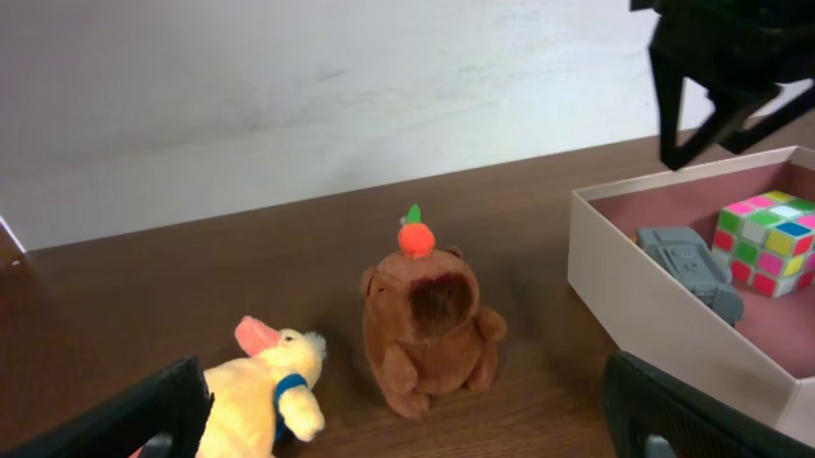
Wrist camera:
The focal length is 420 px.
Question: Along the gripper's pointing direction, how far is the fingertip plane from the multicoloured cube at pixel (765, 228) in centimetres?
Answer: 20.5

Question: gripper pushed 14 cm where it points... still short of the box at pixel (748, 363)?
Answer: nope

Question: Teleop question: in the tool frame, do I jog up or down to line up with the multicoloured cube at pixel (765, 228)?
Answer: down

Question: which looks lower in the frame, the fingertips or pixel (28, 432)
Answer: pixel (28, 432)

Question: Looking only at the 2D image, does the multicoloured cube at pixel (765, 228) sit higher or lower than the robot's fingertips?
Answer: higher

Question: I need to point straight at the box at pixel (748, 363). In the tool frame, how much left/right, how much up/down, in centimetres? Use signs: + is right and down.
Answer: +15.9, +6.8

